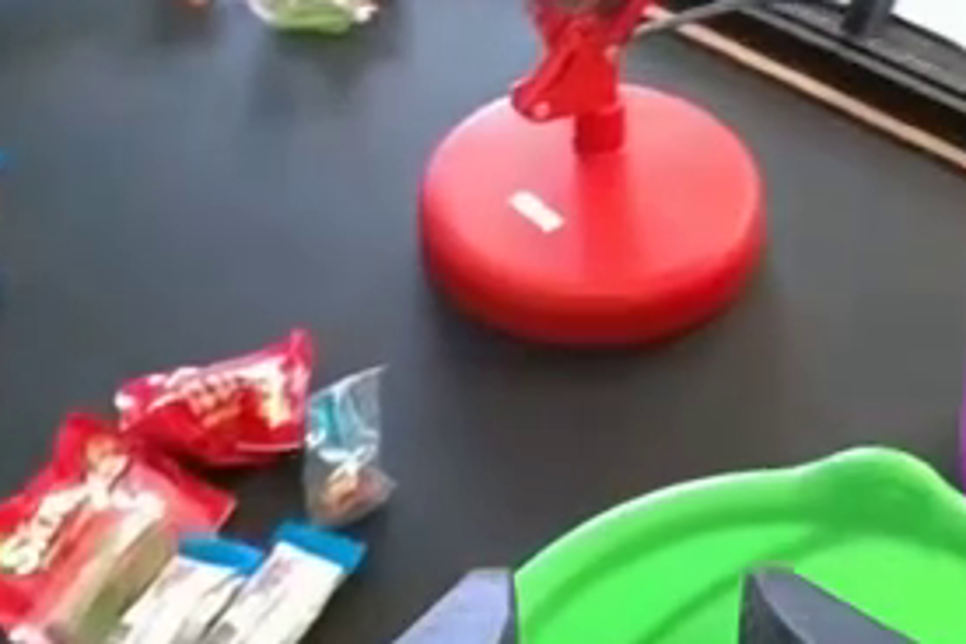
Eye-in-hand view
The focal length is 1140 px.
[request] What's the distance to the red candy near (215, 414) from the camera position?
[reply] Around 417 mm.
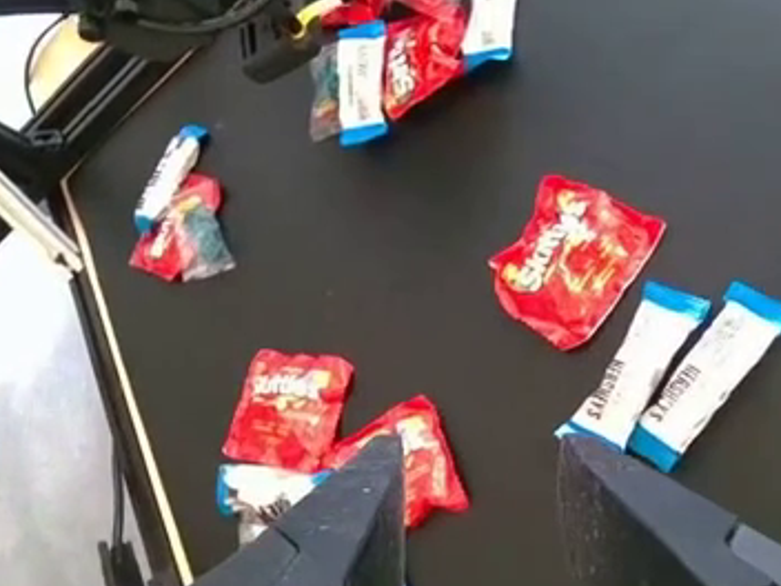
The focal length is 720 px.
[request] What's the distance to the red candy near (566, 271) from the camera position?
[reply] Around 382 mm.
